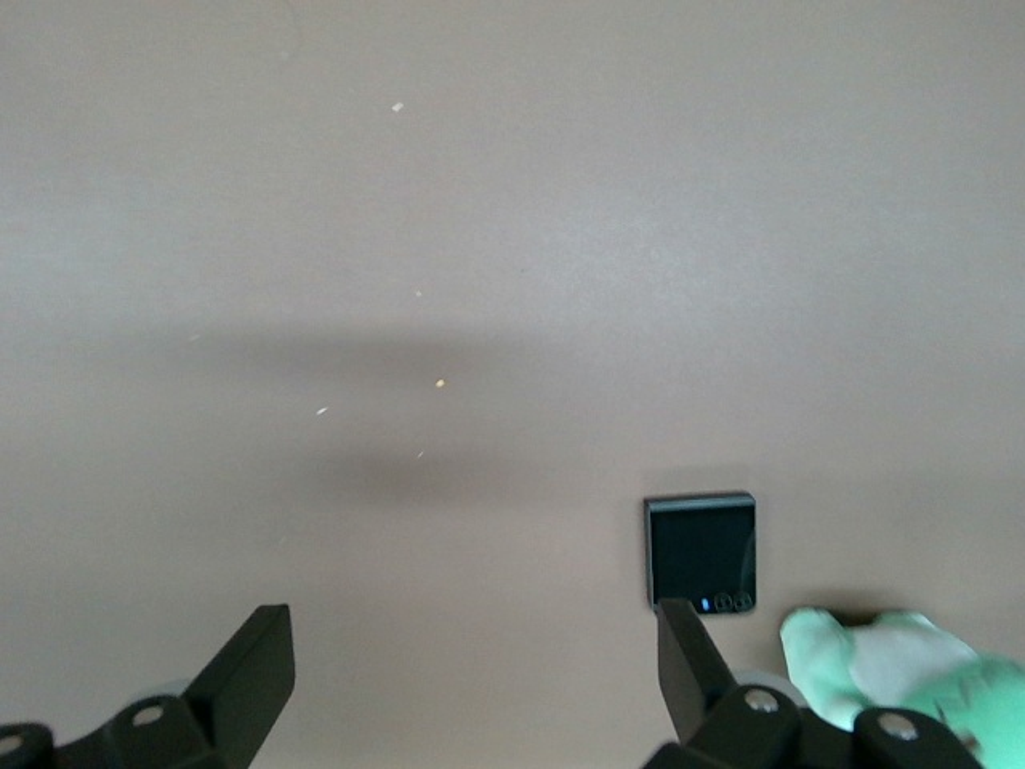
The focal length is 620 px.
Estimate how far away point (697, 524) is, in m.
0.417
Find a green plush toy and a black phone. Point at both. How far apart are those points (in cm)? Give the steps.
Green plush toy: pixel (899, 660), depth: about 34.3 cm
Black phone: pixel (699, 532), depth: about 41.8 cm
Difference across the image: about 10.6 cm
Depth difference = 41.8 - 34.3 = 7.5 cm
Total distance = sqrt(difference across the image^2 + depth difference^2) = sqrt(10.6^2 + 7.5^2) = 13.0 cm
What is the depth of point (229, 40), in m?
0.386
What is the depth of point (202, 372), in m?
0.418
